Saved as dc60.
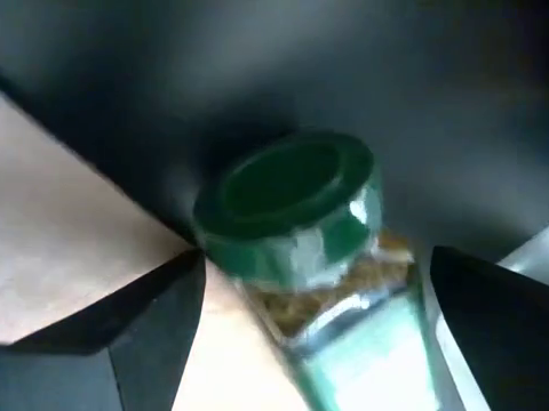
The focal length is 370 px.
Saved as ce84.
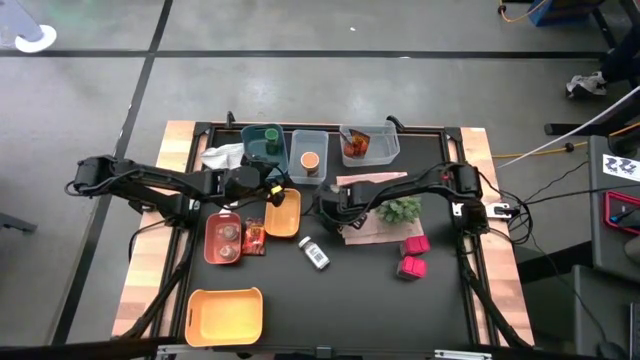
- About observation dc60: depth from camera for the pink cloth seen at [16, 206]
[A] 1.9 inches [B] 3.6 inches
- [B] 3.6 inches
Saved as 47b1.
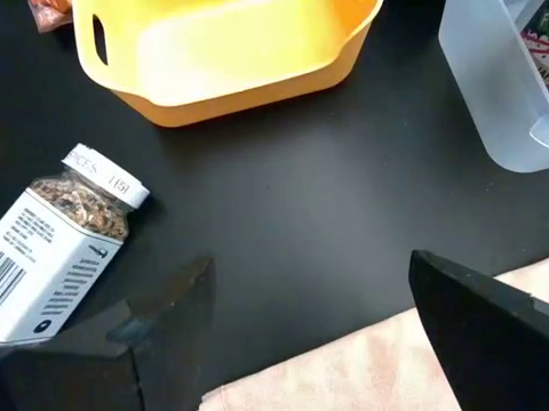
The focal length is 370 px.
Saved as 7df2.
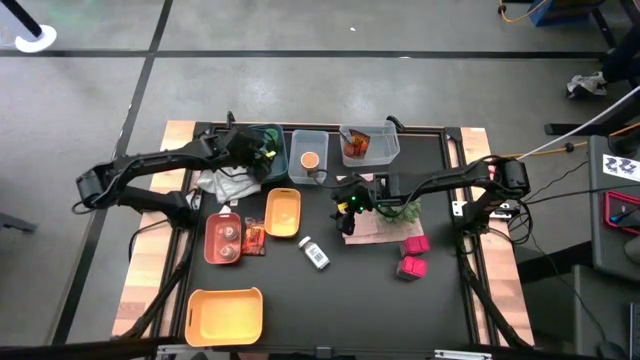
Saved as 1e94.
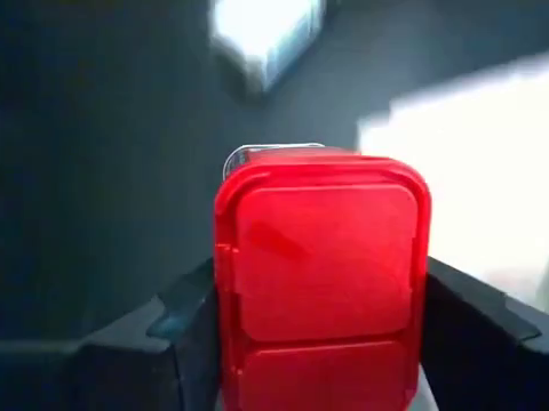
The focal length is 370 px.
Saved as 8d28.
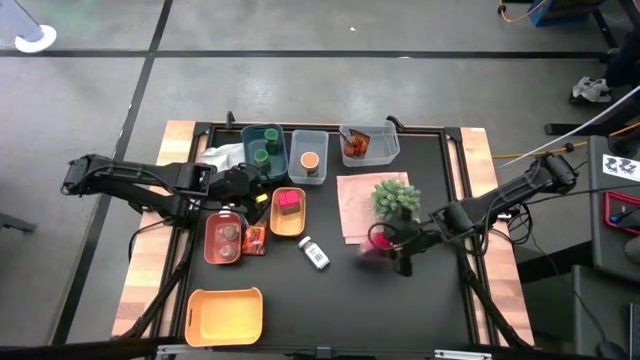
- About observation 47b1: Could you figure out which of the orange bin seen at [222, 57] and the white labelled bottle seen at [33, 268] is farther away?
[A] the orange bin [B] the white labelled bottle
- [A] the orange bin
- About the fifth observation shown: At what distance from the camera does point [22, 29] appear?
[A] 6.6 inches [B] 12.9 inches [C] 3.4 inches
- [B] 12.9 inches
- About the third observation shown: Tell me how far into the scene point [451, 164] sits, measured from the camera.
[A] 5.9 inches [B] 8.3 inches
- [B] 8.3 inches
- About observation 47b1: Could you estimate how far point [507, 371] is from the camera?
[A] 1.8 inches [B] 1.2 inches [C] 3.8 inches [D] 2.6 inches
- [D] 2.6 inches
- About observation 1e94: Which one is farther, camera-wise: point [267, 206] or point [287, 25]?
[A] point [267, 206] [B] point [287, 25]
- [B] point [287, 25]
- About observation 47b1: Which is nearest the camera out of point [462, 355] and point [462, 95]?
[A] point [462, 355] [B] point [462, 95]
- [A] point [462, 355]
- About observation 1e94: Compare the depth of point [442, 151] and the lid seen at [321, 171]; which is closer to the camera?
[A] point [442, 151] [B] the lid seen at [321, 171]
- [B] the lid seen at [321, 171]
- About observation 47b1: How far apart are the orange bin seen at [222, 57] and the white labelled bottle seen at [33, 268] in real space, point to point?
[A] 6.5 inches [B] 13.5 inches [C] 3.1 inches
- [A] 6.5 inches
